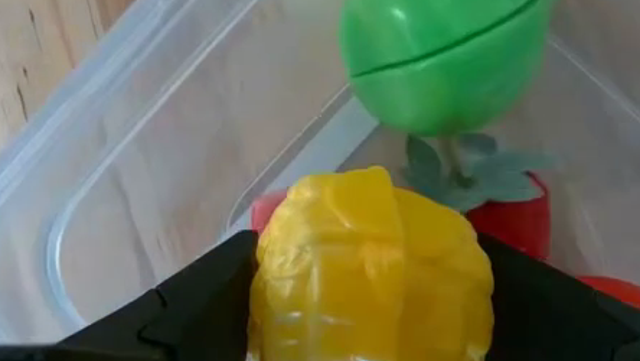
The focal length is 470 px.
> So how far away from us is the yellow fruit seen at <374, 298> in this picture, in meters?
0.076 m
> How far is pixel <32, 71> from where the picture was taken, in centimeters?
16.2 cm
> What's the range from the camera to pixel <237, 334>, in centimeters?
8.6 cm
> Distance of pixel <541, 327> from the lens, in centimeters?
7.4 cm
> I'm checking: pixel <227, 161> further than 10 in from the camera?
No
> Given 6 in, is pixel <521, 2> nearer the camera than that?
Yes
